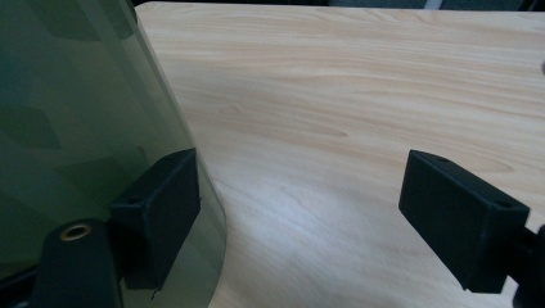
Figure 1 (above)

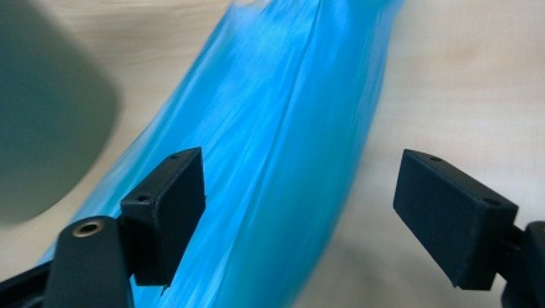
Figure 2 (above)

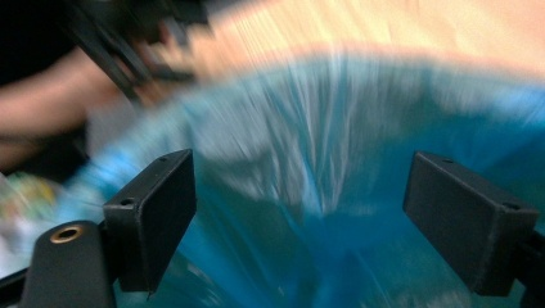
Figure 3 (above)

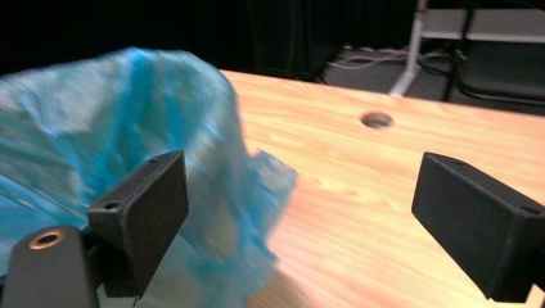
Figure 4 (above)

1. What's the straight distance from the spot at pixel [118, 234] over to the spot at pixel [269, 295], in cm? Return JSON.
{"estimate_cm": 23.5}
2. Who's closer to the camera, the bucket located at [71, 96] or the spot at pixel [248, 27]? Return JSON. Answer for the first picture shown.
{"estimate": "bucket located at [71, 96]"}
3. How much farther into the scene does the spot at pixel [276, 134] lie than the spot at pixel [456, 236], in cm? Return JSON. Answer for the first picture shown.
{"estimate_cm": 14.3}
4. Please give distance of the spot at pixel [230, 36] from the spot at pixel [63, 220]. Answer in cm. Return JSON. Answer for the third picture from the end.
{"estimate_cm": 20.3}
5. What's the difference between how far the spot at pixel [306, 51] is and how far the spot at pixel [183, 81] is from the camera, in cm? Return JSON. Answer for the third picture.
{"estimate_cm": 10.6}
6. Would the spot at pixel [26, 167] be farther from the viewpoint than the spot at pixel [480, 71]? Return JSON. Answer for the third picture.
{"estimate": true}
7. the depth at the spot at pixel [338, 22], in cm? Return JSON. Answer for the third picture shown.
{"estimate_cm": 39.5}
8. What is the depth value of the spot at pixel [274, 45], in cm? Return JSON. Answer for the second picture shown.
{"estimate_cm": 22.8}
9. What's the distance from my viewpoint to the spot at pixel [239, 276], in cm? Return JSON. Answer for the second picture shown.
{"estimate_cm": 14.7}
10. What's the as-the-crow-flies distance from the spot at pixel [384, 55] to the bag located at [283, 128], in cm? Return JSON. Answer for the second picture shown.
{"estimate_cm": 8.4}
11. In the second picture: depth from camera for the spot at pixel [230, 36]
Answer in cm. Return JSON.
{"estimate_cm": 25.4}
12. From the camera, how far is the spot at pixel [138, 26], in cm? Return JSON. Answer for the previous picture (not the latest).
{"estimate_cm": 29.6}
